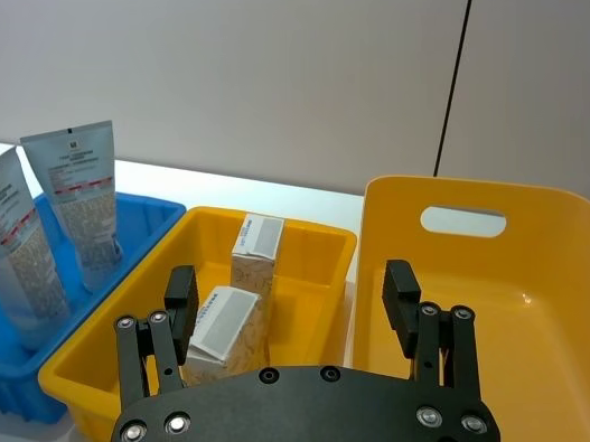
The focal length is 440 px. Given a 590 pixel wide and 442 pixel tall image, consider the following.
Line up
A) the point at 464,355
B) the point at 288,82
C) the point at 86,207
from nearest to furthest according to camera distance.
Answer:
the point at 464,355 → the point at 86,207 → the point at 288,82

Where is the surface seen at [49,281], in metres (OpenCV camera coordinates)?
(-0.209, 0.052, 0.362)

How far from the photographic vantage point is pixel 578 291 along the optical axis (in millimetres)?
399

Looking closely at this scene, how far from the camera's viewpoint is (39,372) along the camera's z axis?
11.28 inches

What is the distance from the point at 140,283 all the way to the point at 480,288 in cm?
34.3

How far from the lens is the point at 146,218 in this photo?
1.587ft

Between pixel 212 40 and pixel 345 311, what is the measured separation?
15.77 inches

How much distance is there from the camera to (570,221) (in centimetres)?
41.1

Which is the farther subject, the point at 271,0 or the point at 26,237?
the point at 271,0

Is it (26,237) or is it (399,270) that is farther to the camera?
(26,237)

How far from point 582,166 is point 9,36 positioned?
2.689 ft

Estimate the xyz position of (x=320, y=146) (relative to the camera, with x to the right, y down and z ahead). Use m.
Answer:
(0.035, -0.105, 0.619)

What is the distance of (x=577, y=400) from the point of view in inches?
14.35

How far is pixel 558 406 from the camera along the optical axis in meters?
0.36

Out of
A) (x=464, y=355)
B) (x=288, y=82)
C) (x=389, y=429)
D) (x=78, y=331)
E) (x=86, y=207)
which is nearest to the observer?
(x=389, y=429)

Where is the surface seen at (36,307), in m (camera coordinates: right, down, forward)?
(-0.216, 0.072, 0.355)

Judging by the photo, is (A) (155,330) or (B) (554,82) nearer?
(A) (155,330)

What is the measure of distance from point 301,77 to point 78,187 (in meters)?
0.32

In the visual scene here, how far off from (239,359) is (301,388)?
172 mm

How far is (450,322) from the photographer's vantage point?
0.15 m

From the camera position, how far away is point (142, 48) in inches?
24.73

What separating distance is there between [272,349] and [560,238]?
28.9 cm

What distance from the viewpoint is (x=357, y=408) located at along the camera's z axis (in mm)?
111
